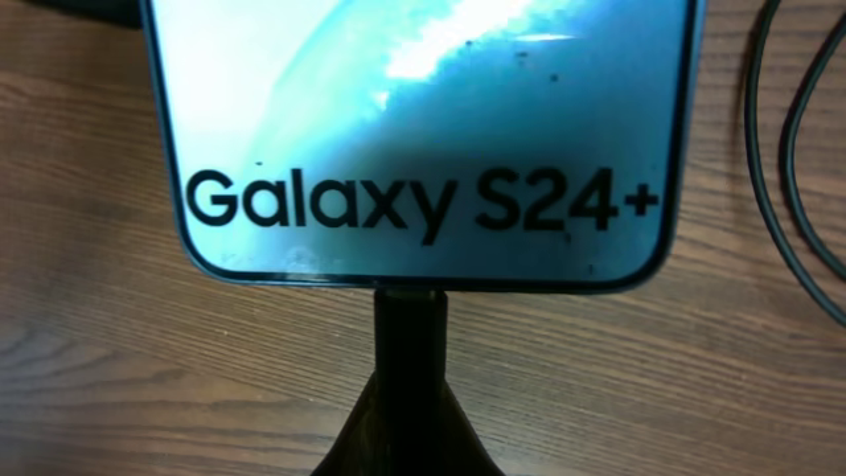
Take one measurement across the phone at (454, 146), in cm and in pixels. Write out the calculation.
True size: about 7.3 cm
Edge pixels: (165, 146), (685, 146)
Apparent size = 685 - 165 = 520 px
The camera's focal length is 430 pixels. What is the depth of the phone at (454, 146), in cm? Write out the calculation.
Depth = focal length * true size / apparent size = 430 * 7.3 / 520 = 6.0 cm
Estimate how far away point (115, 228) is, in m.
0.26
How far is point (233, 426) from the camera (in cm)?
25.3
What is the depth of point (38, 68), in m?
0.27
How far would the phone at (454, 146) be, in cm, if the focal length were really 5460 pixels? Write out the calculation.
Depth = focal length * true size / apparent size = 5460 * 7.3 / 520 = 76.7 cm
